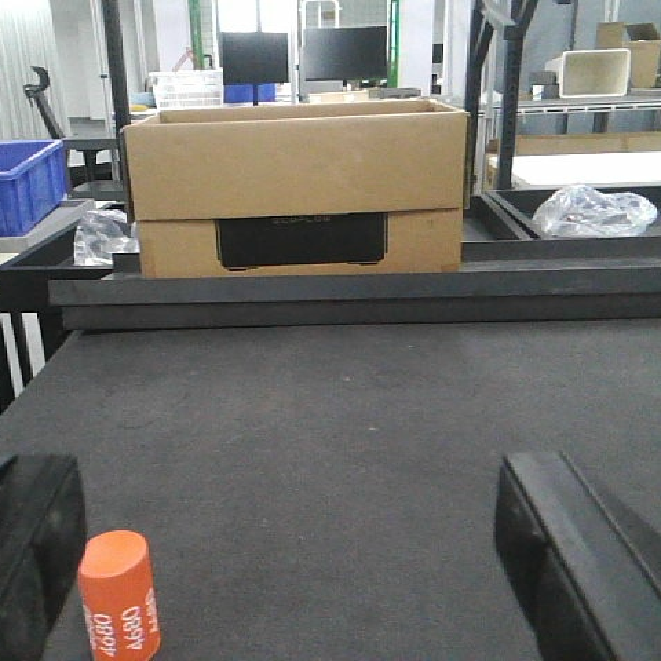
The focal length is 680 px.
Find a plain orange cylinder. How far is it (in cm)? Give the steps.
Position in the image: (116, 585)
Edge pixels: (82, 601), (153, 592)
Apparent span = √((153 − 82)² + (601 − 592)²) = 72 px
Physical span ≈ 4.4 cm
Depth = focal length × physical span / apparent span = 680 × 4.4 / 72 = 41.6 cm
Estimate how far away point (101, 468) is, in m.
0.667
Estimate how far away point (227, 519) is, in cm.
58.6
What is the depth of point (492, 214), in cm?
172.0
